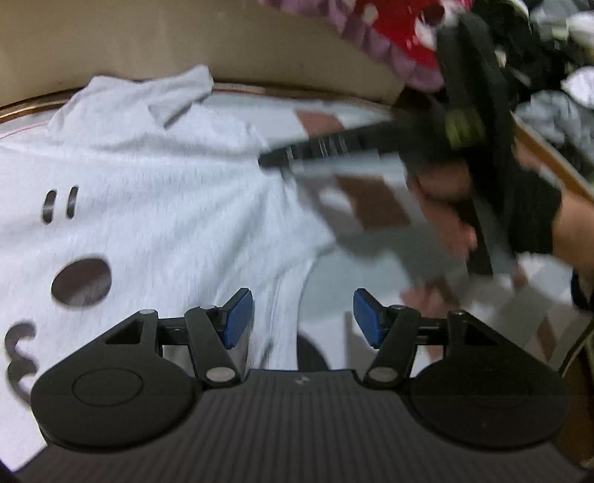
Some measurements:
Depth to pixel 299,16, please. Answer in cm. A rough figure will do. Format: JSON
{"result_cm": 31}

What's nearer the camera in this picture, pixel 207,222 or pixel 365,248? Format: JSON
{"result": "pixel 207,222"}

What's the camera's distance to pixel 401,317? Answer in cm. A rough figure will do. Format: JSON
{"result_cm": 9}

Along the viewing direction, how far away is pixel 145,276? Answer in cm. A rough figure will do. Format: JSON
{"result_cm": 16}

